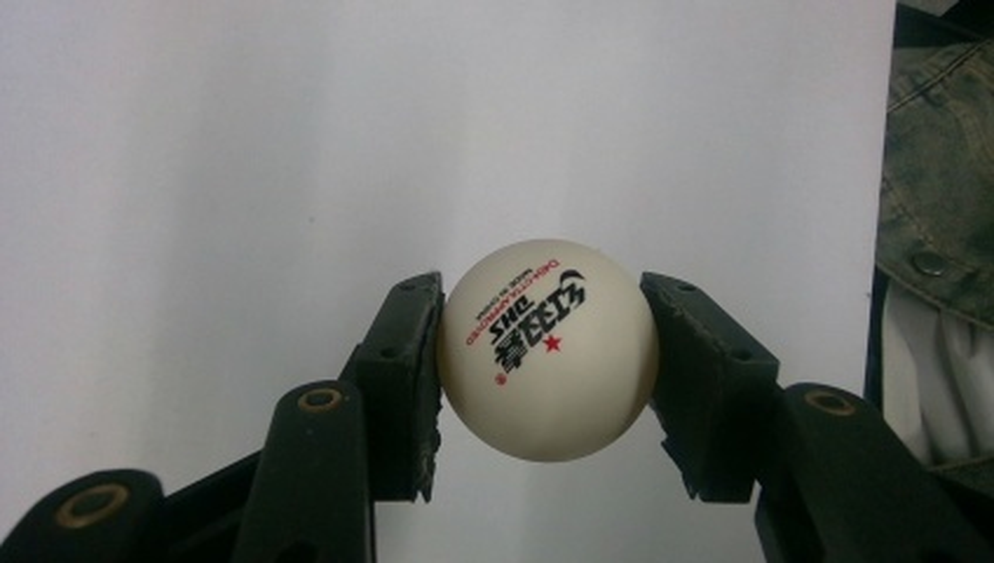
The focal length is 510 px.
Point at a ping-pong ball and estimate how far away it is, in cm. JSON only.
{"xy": [547, 334], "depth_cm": 6.7}
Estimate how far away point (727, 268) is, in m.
0.233
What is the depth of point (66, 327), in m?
0.215
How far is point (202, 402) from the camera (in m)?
0.218
